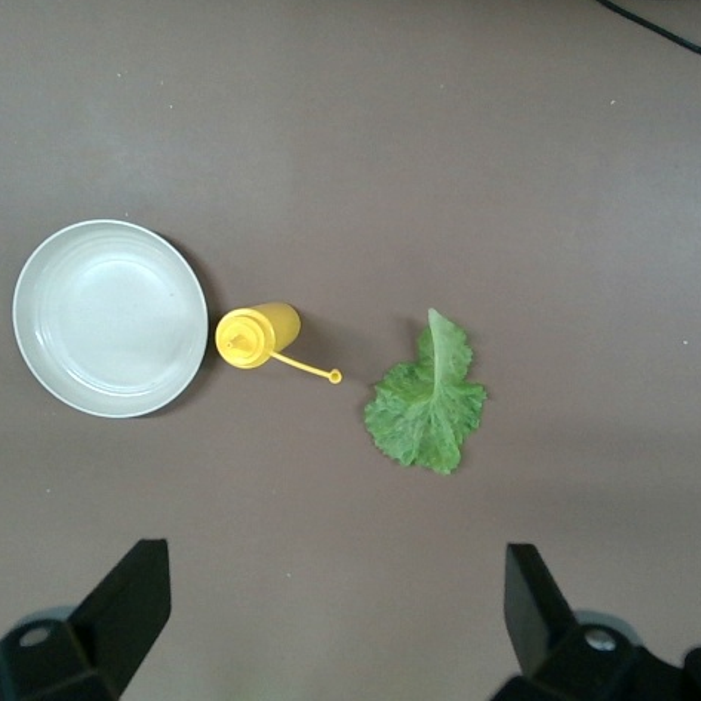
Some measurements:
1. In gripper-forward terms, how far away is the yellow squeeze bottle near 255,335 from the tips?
11.2 in
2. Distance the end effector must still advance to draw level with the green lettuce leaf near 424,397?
16.2 in
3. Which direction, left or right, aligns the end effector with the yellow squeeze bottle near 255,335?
left
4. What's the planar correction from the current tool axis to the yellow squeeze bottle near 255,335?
left 3.2 in / up 1.4 in
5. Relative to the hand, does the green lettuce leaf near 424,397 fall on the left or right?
right
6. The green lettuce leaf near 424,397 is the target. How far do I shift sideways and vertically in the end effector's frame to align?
right 2.3 in / down 1.5 in
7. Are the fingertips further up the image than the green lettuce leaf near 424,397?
no
